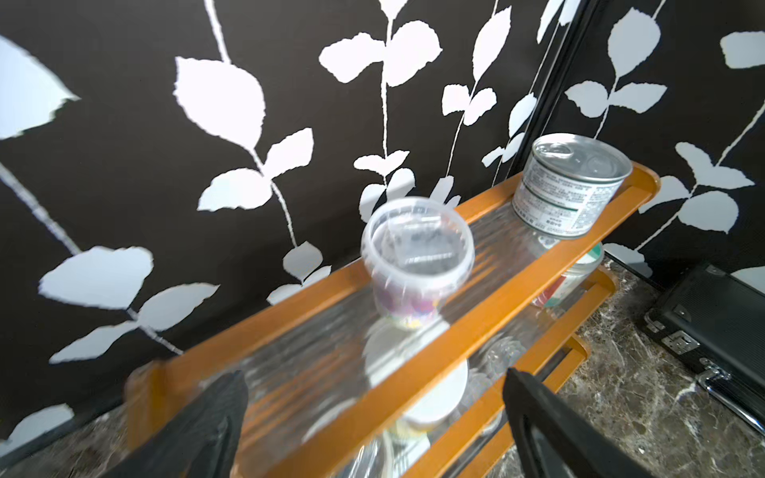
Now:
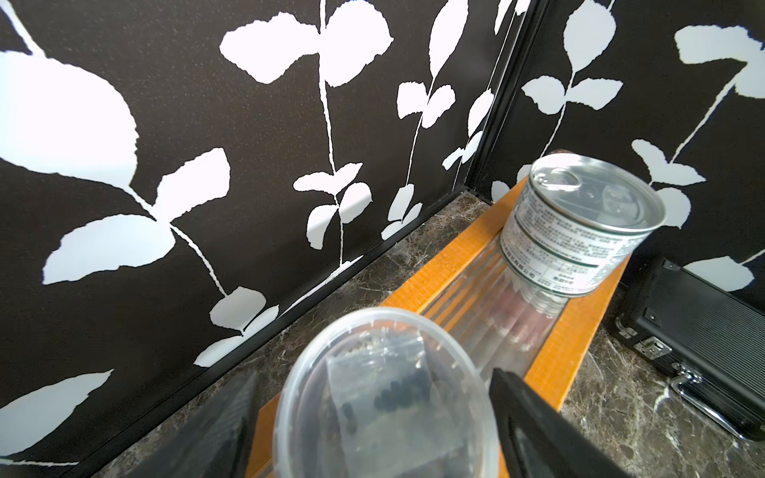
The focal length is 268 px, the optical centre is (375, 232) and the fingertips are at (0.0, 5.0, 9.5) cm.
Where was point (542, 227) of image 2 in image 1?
[537, 181]
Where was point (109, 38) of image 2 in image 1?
[262, 52]
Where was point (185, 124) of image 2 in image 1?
[291, 108]
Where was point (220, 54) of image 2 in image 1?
[319, 62]
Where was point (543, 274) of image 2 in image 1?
[539, 219]
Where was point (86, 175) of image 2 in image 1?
[232, 139]
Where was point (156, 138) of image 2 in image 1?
[274, 117]
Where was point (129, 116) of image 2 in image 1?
[261, 101]
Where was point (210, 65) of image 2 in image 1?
[311, 70]
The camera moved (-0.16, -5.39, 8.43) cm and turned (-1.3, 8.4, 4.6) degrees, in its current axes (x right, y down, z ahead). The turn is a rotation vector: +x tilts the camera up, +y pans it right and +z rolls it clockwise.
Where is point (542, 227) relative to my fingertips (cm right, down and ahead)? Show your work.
In image 1: (537, 181)
Lens distortion: small, but non-square pixels can throw off triangulation
Depth by eye ~ 16.7 cm
Right of the camera = (x - centre x) * depth / focal length = (542 - 375) * 16.7 / 268 = 10.4 cm
Down from the camera = (y - centre y) * depth / focal length = (227 - 232) * 16.7 / 268 = -0.3 cm
From the fingertips = (right, down, depth) - fingertips = (10.4, -0.3, 16.7) - (0.0, 5.0, 9.5) = (10.4, -5.3, 7.2) cm
If I closed now, would that point be between the fingertips? no
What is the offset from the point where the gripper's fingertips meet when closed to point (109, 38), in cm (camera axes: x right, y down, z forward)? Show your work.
In image 1: (262, 52)
Lens distortion: small
With the camera's turn undone = (262, 52) rotated by (1.3, -8.4, -4.6) degrees = (194, 40)
Shift in x = 194 - 109 = 85 px
Pixels from centre = 194 - 375 = -181 px
Depth = (focal length * move right - pixels from centre * move ahead) / shift = (268 * (-0.16) - (-181) * 8.43) / 85 = (-42.88 - (-1525.83)) / 85 = 1482.95 / 85 = 17.4 cm
Right of the camera ~ -17.4 cm
Down from the camera ~ -11.8 cm
From the fingertips = (right, down, depth) - fingertips = (-17.4, -11.8, 17.4) - (0.0, 5.0, 9.5) = (-17.4, -16.8, 7.9) cm
If I closed now, would that point be between the fingertips? no
